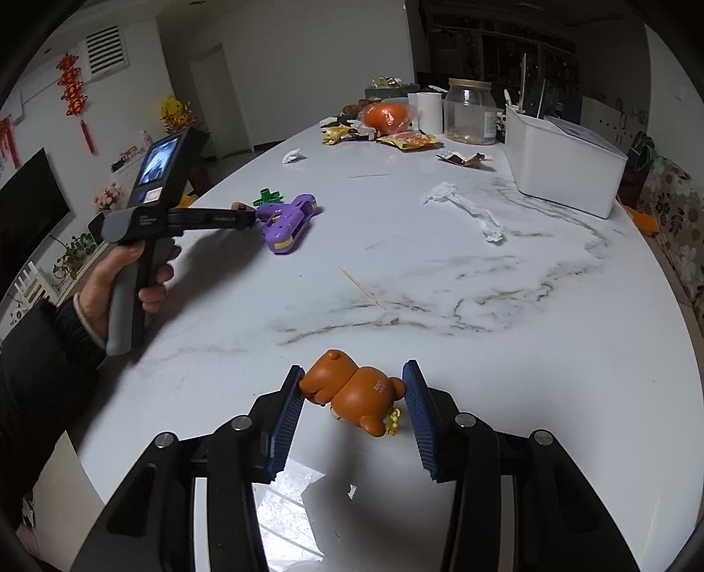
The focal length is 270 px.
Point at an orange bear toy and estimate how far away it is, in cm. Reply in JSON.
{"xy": [360, 396], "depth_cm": 9.9}
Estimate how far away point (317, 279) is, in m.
0.231
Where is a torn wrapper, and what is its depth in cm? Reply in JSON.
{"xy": [445, 191], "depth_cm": 28.7}
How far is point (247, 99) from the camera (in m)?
2.676
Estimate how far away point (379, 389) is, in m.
0.102
